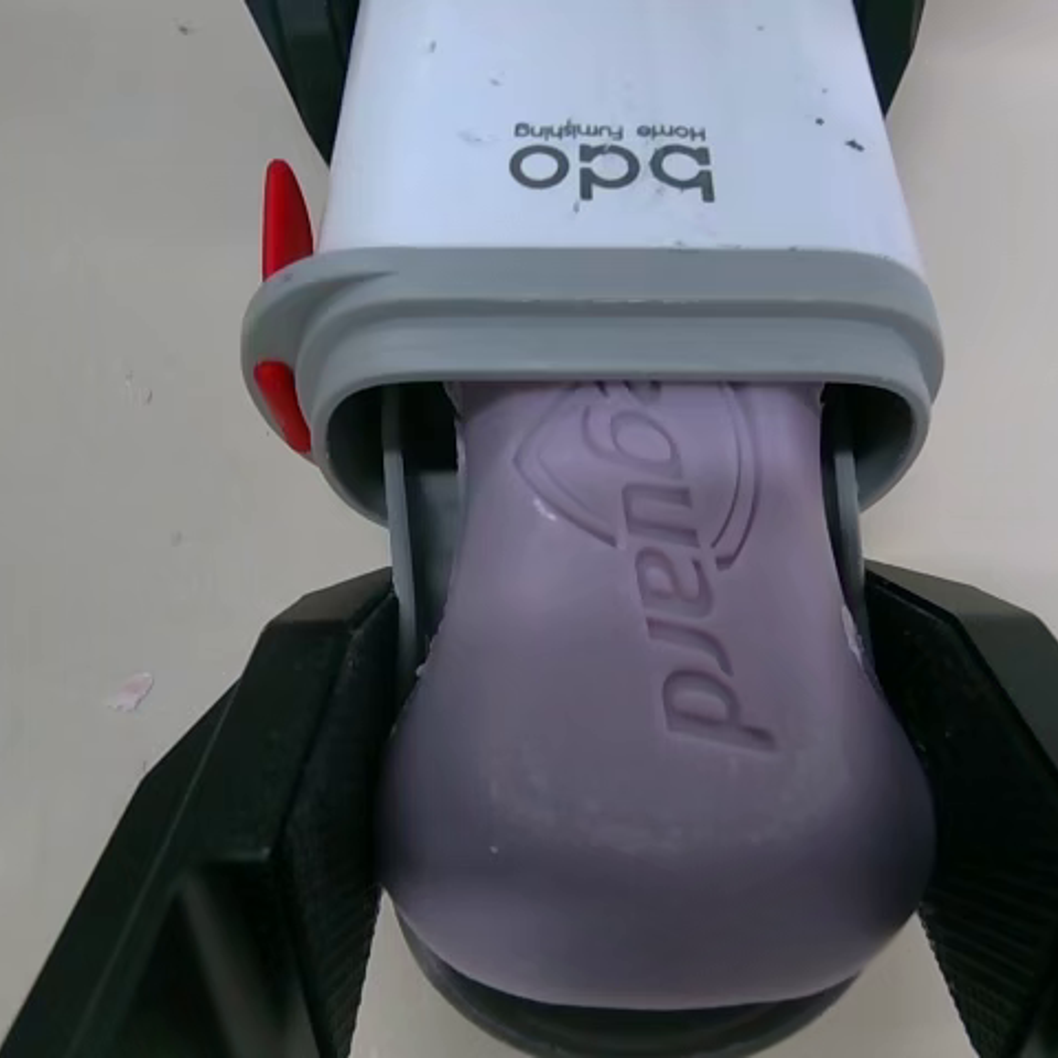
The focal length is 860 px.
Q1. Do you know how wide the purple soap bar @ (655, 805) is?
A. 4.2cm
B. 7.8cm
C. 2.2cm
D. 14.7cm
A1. A

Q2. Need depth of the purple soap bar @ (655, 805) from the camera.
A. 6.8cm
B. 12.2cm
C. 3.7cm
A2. A

